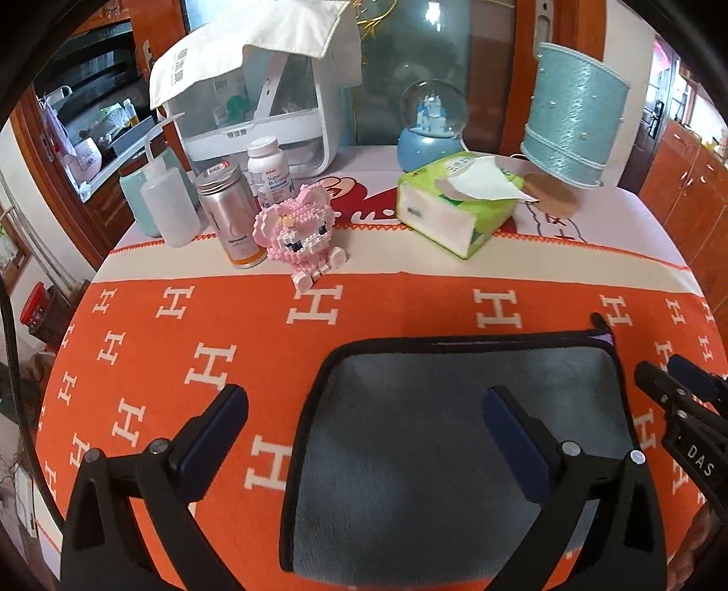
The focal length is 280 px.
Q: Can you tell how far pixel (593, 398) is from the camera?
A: 17.2 centimetres
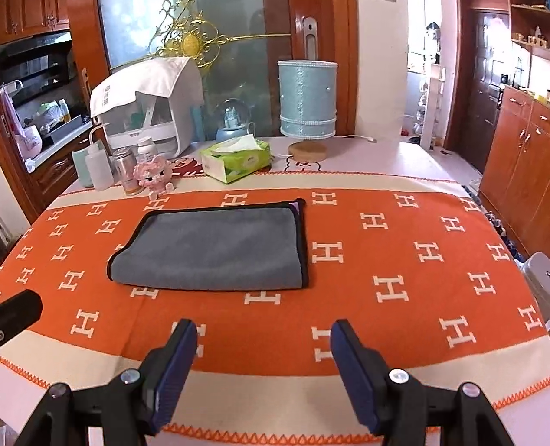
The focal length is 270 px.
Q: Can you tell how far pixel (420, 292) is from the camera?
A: 32.4 centimetres
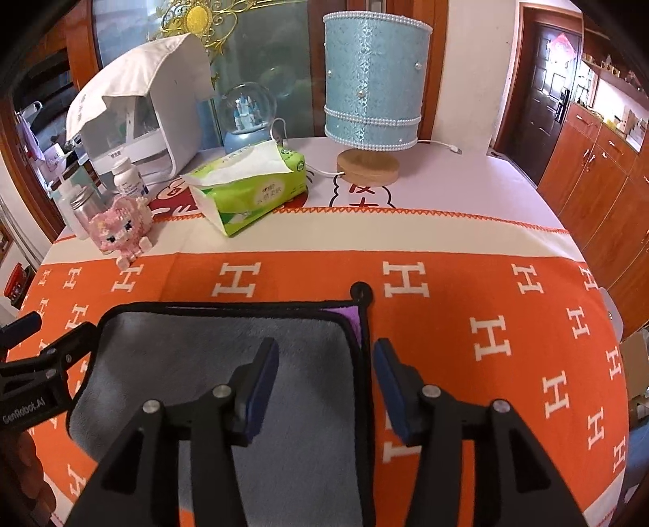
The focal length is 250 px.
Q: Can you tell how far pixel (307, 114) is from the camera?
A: 47.9 centimetres
